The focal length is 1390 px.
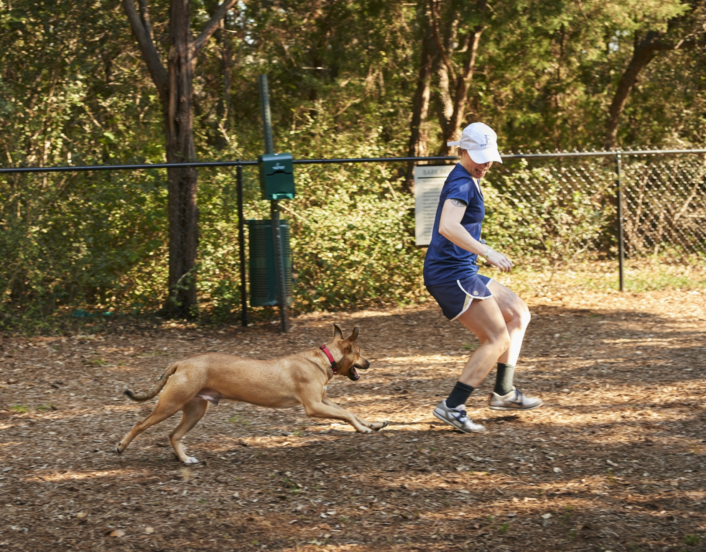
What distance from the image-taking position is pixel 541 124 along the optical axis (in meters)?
33.6

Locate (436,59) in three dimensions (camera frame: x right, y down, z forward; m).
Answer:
(1.38, -3.59, 23.09)

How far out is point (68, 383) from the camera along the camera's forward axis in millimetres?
13062

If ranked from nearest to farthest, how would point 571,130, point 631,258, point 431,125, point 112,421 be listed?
point 112,421 < point 631,258 < point 431,125 < point 571,130

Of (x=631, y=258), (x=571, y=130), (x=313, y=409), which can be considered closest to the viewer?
(x=313, y=409)

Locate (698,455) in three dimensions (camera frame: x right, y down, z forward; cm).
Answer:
(208, 109, 841)

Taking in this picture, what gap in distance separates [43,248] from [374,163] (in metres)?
5.09

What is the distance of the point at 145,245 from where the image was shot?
1794 cm

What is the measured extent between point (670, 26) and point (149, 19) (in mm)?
11878

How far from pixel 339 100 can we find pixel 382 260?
9.03 metres

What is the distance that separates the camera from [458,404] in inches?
371

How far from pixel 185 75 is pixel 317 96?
1105 cm

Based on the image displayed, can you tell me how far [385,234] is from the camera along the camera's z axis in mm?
18828

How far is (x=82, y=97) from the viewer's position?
79.3 ft

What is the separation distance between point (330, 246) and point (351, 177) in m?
1.38

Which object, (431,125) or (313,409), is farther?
(431,125)

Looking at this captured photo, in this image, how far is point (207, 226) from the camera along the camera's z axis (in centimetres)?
1814

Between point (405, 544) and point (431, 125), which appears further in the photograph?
point (431, 125)

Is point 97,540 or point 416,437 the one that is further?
point 416,437

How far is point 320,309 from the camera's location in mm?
18812

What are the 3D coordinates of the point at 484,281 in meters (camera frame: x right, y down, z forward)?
(0.88, 0.04, 9.39)

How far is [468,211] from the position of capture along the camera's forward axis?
8.99m

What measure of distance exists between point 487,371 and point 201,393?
6.38 ft
